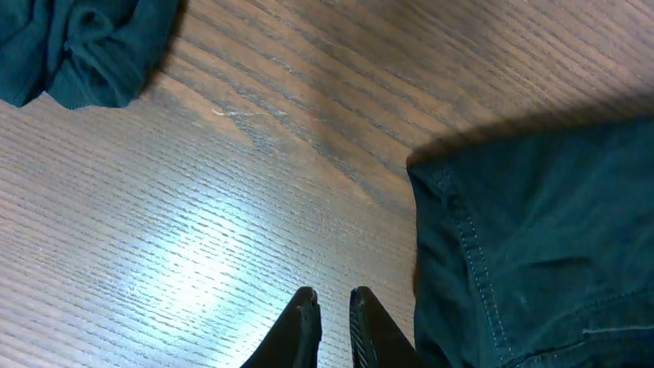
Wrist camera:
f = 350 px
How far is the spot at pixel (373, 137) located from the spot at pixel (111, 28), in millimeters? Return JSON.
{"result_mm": 136}

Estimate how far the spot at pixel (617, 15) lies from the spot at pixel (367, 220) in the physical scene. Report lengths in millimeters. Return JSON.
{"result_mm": 186}

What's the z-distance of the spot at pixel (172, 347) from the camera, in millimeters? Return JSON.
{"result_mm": 207}

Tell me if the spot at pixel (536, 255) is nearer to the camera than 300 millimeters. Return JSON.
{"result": true}

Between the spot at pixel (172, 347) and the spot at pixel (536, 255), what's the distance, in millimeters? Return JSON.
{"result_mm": 219}

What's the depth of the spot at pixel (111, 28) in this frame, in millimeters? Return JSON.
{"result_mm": 155}

